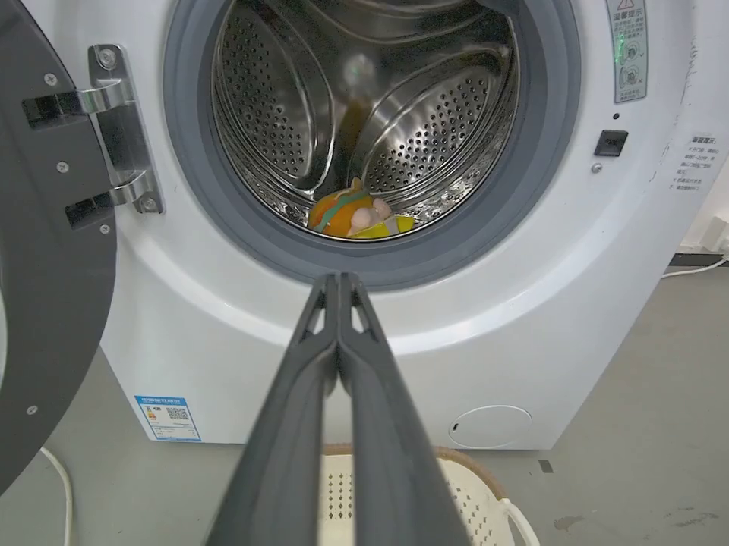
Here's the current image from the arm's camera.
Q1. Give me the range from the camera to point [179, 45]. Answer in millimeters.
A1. 265 mm.

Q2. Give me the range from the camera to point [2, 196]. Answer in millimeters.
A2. 217 mm.

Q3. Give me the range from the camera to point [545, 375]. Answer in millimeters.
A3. 468 mm.

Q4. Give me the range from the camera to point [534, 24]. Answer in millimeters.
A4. 267 mm.

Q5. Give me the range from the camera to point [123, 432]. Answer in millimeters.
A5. 580 mm.

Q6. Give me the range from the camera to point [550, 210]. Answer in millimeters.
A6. 358 mm.

